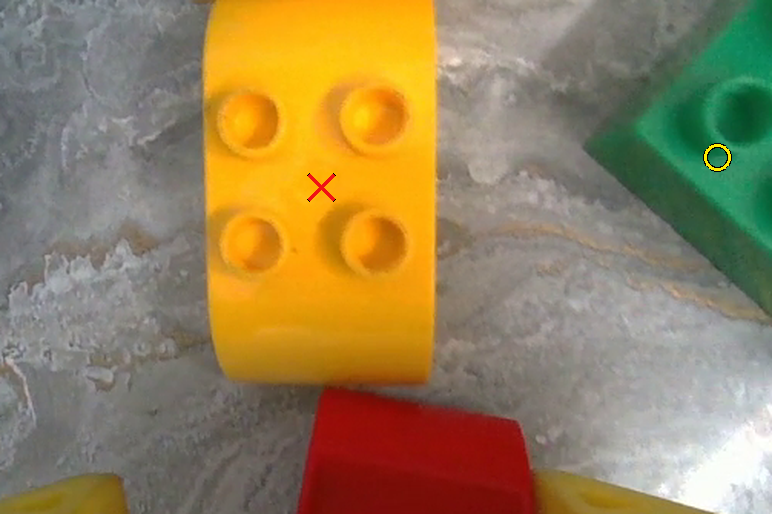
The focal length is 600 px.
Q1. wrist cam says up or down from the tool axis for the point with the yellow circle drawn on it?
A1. up

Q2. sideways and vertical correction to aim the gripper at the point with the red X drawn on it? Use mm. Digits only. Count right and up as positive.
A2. (0, 48)

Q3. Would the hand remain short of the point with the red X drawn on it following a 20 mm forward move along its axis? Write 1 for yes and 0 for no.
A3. 0

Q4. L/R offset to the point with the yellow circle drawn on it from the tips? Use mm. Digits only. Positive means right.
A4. 51

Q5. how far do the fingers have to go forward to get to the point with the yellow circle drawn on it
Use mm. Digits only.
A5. 7

